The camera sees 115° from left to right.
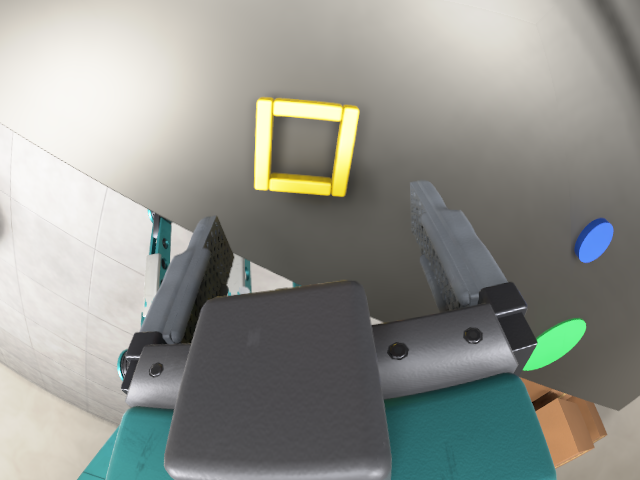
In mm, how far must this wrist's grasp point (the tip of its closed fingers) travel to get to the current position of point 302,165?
50

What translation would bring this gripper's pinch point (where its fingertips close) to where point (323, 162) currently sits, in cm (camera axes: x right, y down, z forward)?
(0.4, -3.8, 3.2)

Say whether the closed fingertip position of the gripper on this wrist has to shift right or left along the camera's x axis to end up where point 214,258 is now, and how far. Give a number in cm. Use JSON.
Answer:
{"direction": "left", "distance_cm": 4.7}

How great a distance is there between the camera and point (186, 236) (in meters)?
1.27

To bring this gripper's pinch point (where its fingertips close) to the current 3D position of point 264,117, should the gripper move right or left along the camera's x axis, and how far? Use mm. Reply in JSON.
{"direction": "left", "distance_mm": 28}

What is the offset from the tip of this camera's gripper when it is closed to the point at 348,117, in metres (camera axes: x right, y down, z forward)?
(0.017, -0.057, 0.006)

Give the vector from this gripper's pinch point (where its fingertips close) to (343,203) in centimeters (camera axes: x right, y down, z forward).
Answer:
(1.7, -1.5, 5.0)

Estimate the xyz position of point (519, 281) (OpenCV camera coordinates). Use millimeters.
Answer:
(189, 39, 260)

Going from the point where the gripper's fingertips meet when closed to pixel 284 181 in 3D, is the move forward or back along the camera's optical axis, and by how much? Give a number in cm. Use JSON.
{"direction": "forward", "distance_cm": 2.9}

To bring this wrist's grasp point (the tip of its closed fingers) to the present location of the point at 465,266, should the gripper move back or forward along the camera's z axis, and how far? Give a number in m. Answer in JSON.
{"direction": "back", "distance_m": 0.062}

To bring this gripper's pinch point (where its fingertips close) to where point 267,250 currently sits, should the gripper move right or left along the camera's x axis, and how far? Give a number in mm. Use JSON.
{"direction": "left", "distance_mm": 36}

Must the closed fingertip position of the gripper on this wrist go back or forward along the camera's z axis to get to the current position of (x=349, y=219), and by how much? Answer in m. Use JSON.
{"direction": "forward", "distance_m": 0.058}

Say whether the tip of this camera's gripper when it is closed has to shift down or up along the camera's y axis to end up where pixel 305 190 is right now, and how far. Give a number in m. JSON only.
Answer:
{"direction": "up", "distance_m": 0.020}

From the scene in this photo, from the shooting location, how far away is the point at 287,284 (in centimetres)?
144.3

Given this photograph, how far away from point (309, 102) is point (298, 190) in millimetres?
54

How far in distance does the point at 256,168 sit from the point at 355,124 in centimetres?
6.2

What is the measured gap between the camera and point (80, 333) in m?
1.74

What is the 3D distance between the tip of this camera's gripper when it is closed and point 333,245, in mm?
73

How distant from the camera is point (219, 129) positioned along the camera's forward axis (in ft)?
0.57

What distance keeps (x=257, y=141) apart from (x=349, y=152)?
5.2 cm
